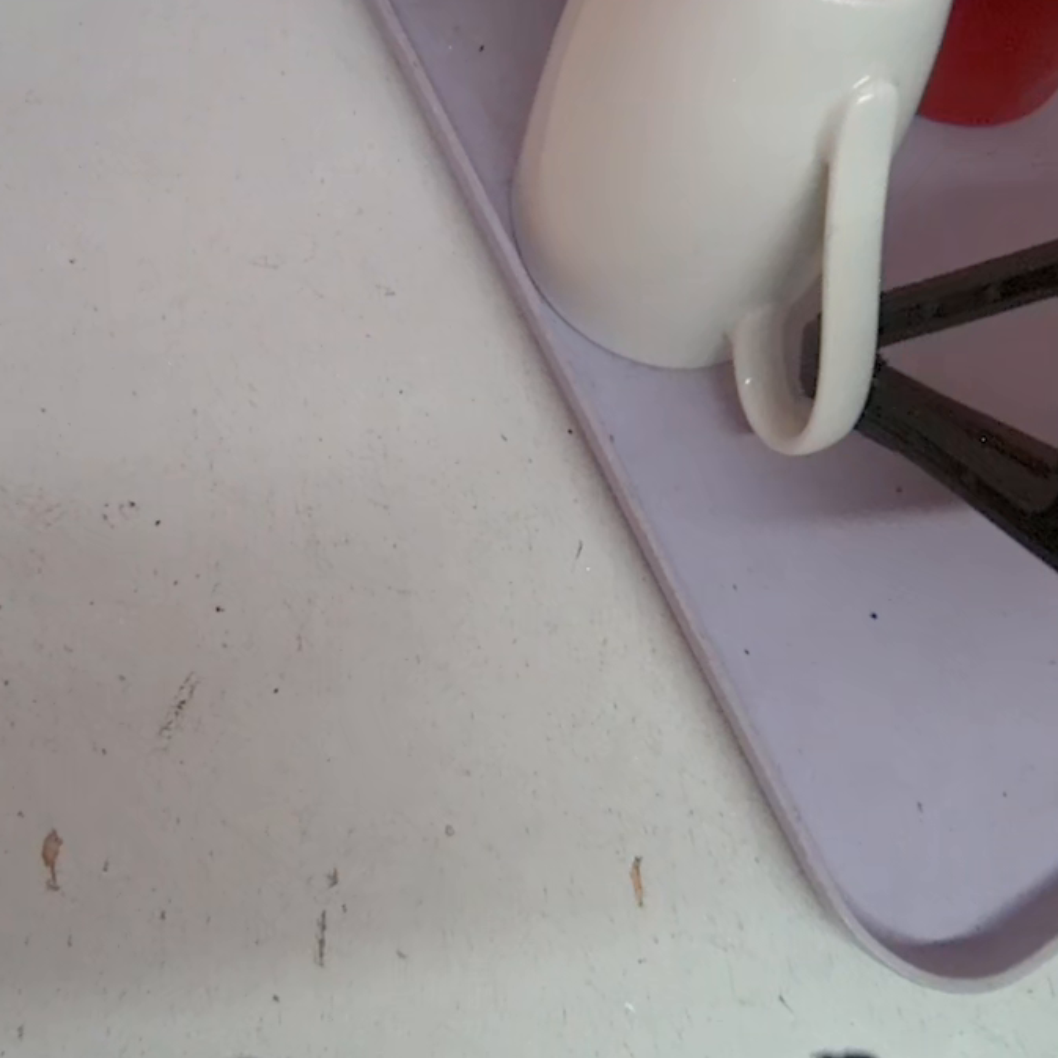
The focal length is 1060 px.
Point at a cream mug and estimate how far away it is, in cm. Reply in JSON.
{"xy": [755, 14], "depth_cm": 18.8}
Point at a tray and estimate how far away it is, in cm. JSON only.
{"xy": [986, 767], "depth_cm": 25.3}
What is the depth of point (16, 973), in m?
0.206
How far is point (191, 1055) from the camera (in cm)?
20.8
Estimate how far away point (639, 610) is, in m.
0.251
